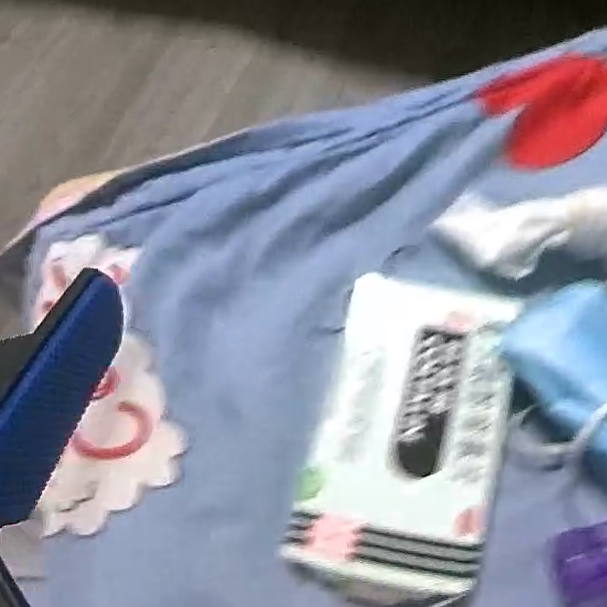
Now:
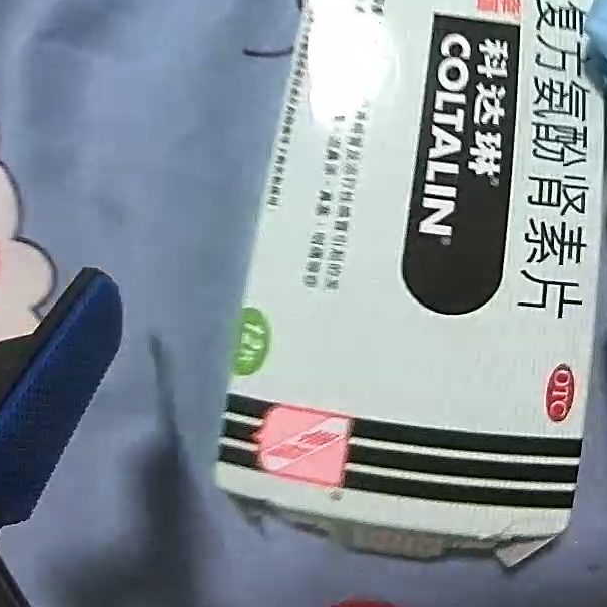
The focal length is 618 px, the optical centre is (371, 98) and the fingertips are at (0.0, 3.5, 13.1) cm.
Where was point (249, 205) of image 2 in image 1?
[310, 415]
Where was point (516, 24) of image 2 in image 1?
[467, 332]
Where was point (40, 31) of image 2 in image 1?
[184, 297]
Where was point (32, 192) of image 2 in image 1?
[178, 392]
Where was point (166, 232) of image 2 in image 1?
[263, 425]
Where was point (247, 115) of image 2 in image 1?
[312, 368]
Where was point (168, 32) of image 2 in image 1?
[266, 310]
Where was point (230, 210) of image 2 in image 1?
[301, 418]
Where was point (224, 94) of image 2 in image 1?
[301, 352]
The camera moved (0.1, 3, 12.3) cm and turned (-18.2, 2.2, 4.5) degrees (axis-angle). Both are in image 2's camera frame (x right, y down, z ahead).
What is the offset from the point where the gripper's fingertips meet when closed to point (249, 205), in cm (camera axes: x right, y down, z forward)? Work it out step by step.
Same point in image 1: (310, 415)
Lens distortion: large, but it has little effect on this depth
Without the rotation = (310, 415) rotated by (18.2, -2.2, -4.5) degrees = (309, 200)
Shift in x = 309 - 249 = 60 px
Pixels from centre = 309 - 371 = -62 px
Depth = (focal length · move right - pixels from centre · move ahead) / shift = (618 · 0.1 - (-62) · 12.3) / 60 = (61.8 - (-762.6)) / 60 = 824.4 / 60 = 13.7 cm
Right of the camera = (x - centre x) · depth / focal length = (249 - 371) · 13.7 / 618 = -2.7 cm
Down from the camera = (y - centre y) · depth / focal length = (205 - 98) · 13.7 / 618 = 2.4 cm
From the fingertips = (right, down, depth) - fingertips = (-2.7, 2.4, 13.7) - (0.0, 3.5, 13.1) = (-2.7, -1.1, 0.6) cm
Between the fingers? maybe
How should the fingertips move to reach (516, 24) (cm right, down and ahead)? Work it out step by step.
Same point in image 1: (467, 332)
Lens distortion: too large to triangulate
Depth ≈ 13.6 cm
Right of the camera = (x - centre x) · depth / focal length = (516 - 371) · 13.6 / 618 = 3.2 cm
Down from the camera = (y - centre y) · depth / focal length = (24 - 98) · 13.6 / 618 = -1.6 cm
From the fingertips = (right, down, depth) - fingertips = (3.2, -1.6, 13.6) - (0.0, 3.5, 13.1) = (3.2, -5.1, 0.5) cm
Between the fingers? no
